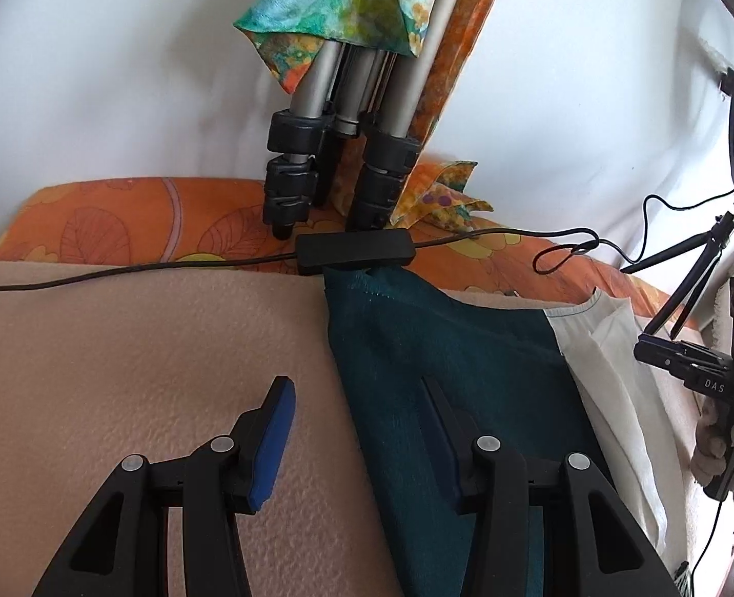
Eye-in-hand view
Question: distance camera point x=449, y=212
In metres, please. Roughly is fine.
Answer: ~0.23 metres

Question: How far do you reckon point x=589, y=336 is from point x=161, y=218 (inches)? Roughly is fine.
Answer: ~11 inches

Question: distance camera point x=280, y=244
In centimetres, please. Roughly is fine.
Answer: ~18 centimetres

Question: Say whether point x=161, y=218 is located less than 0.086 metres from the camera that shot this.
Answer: no

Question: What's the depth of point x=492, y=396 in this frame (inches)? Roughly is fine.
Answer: ~5 inches

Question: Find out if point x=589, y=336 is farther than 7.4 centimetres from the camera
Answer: yes

